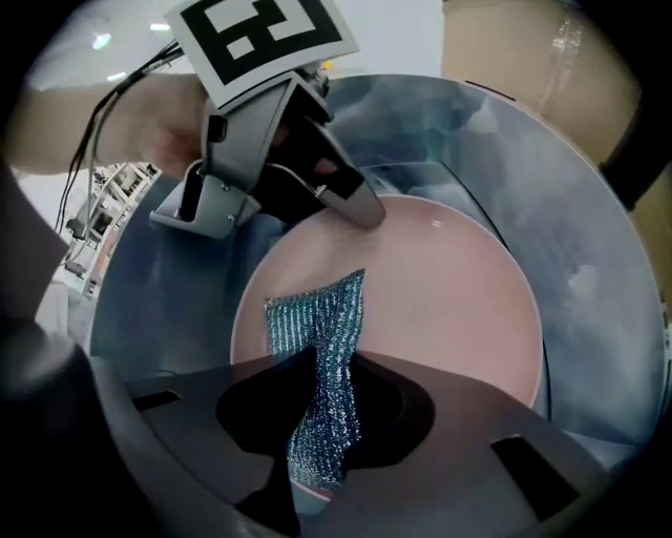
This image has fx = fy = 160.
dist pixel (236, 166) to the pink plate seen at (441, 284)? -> 17 centimeters.
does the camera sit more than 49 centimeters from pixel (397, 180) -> No.
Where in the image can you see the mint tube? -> This photo doesn't show any mint tube.
